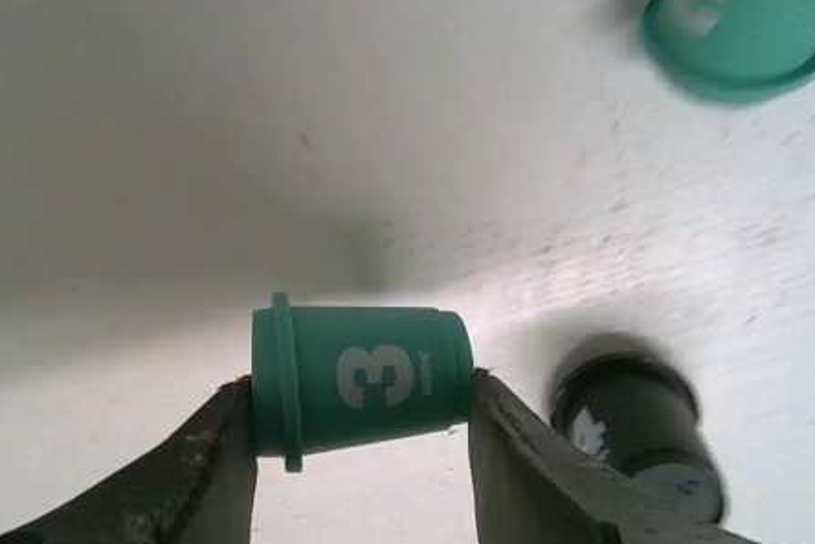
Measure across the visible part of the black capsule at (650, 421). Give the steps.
True size ~ 4.0 cm
Edges: (568, 374), (713, 458)
Apparent size = sqrt((713 - 568)**2 + (458 - 374)**2) = 168 px
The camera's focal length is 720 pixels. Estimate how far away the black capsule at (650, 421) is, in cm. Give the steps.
Distance = focal length * true size / apparent size = 720 * 4.0 / 168 = 17.1 cm
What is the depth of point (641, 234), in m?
0.174
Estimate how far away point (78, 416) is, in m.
0.199
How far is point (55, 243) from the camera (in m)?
0.182
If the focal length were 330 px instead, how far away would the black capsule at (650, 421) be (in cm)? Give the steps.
Distance = focal length * true size / apparent size = 330 * 4.0 / 168 = 7.9 cm
